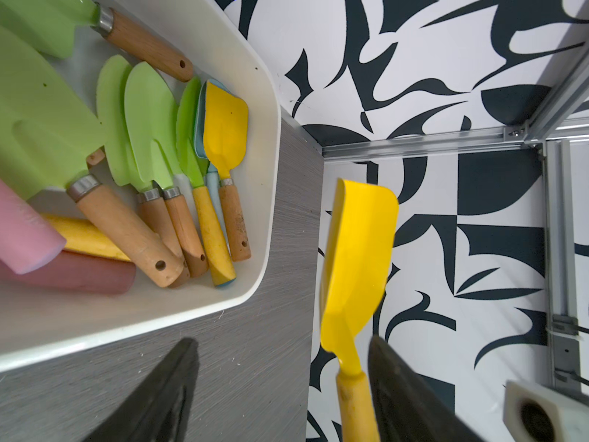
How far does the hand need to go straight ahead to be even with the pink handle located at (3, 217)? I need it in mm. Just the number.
47
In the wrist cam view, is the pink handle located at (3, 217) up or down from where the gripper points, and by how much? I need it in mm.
up by 31
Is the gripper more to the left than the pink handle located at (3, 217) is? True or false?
false
